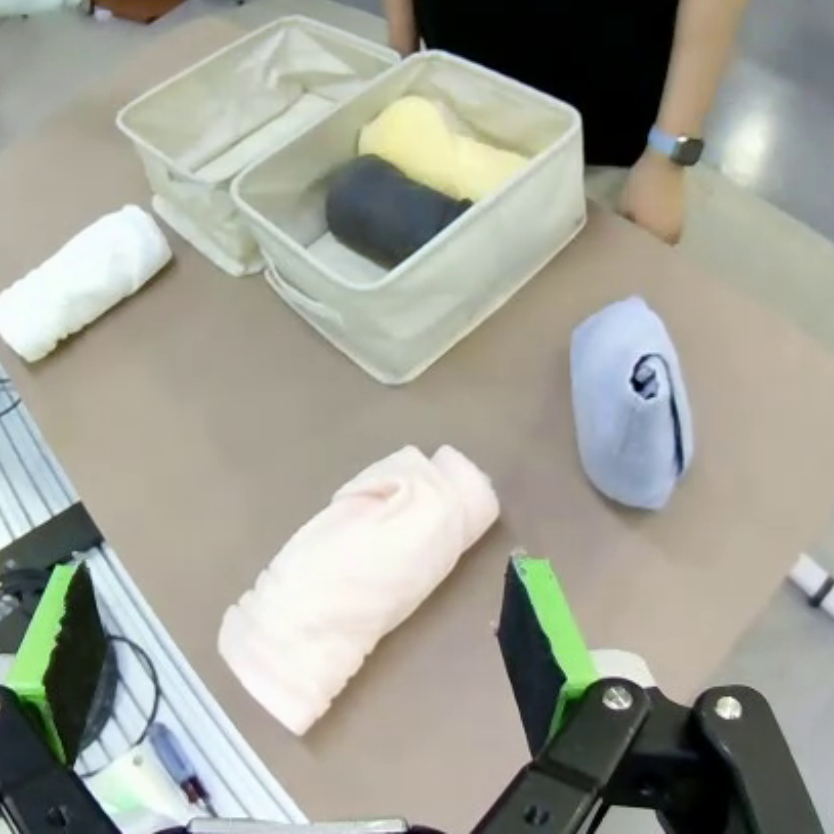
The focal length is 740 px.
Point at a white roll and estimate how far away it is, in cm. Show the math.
Pixel: (109, 259)
Edges: (1, 337), (156, 227)
Apparent size = √((156 − 1)² + (337 − 227)²) = 190 px
True size ≈ 21.1 cm
Distance from the camera = focal length × true size ÷ apparent size = 740 × 21.1 ÷ 190 = 82.2 cm
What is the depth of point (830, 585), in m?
1.188
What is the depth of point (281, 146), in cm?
71.0
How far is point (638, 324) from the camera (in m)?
0.550
